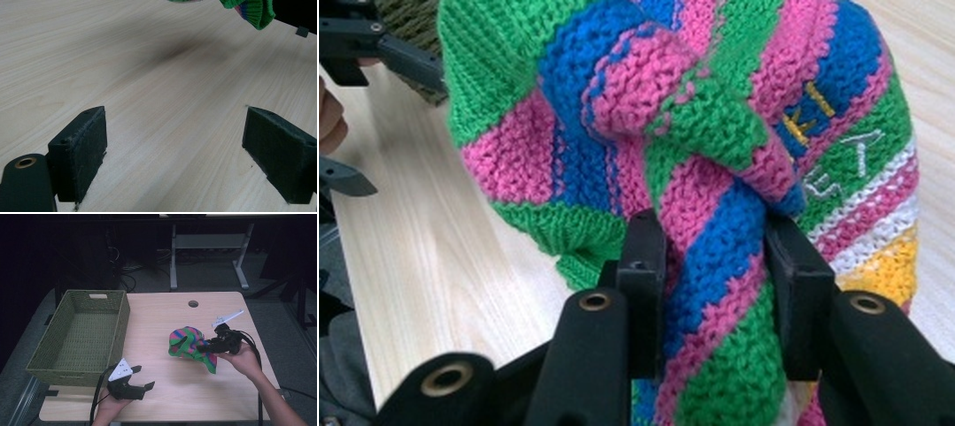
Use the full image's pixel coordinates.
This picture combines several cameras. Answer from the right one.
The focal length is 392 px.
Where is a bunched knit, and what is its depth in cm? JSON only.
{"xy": [712, 255], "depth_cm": 7.8}
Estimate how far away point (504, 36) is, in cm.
6.7
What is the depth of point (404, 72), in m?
0.235
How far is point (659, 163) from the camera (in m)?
0.083
